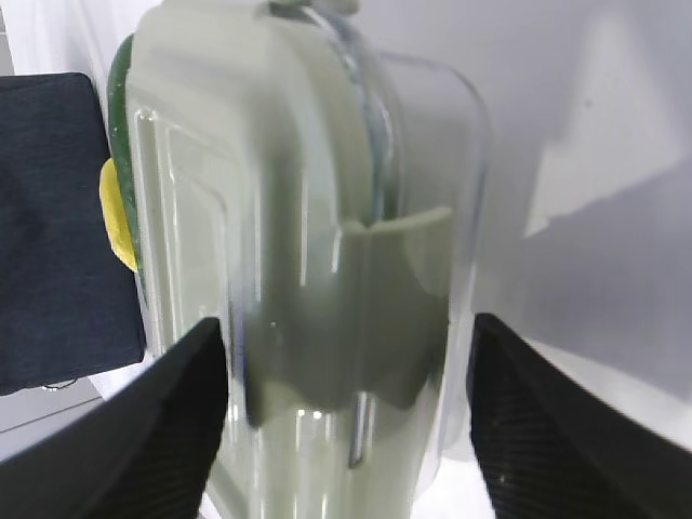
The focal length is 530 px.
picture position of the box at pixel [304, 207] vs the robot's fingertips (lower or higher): higher
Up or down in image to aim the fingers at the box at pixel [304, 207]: up
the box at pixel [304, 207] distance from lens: 9.0cm
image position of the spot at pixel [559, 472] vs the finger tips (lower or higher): lower
